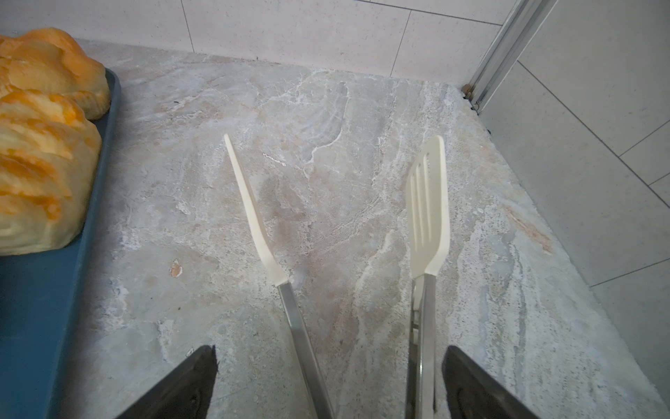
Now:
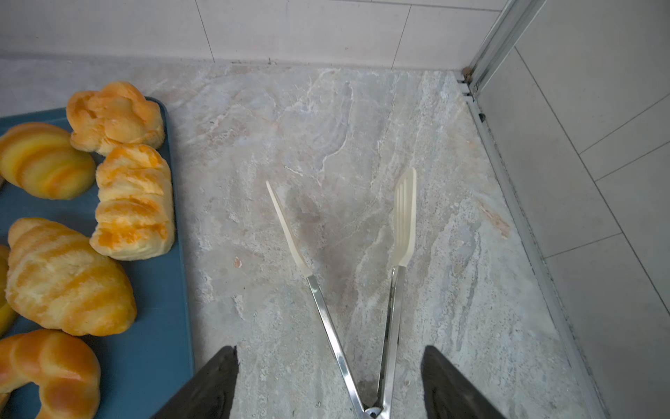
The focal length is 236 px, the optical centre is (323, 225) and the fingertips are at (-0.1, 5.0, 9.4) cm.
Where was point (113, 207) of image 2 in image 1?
out of view
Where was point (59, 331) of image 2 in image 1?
out of view
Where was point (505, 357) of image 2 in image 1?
out of view
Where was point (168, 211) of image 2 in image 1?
[76, 184]
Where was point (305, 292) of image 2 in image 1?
[277, 318]
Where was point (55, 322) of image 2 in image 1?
out of view
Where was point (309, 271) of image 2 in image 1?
[283, 277]
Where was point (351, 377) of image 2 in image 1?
out of view
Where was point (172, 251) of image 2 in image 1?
[71, 245]
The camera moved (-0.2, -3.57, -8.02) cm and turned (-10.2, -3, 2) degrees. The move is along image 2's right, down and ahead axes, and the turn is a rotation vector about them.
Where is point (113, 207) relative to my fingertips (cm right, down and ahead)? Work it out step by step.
Same point in image 1: out of view, so can't triangulate
Estimated depth: about 20.9 cm
Right of the camera = (x - centre x) * depth / focal length = (113 - 323) * 20.9 / 236 = -18.6 cm
Down from the camera = (y - centre y) * depth / focal length = (207 - 225) * 20.9 / 236 = -1.6 cm
Offset = (right, down, depth) - fingertips = (-18.6, -1.6, 20.9) - (-0.1, 5.0, 9.4) = (-18.5, -6.6, 11.5) cm
If I closed now, would that point be between the fingertips? no
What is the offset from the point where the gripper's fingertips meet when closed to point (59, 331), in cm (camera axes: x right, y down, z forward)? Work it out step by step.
Same point in image 1: out of view, so can't triangulate
Estimated depth: about 19.6 cm
Right of the camera: about -22.1 cm
Down from the camera: about 8.1 cm
Offset = (right, down, depth) - fingertips = (-22.1, 8.1, 19.6) - (-0.1, 5.0, 9.4) = (-22.0, 3.1, 10.2) cm
If I closed now, would that point be between the fingertips? no
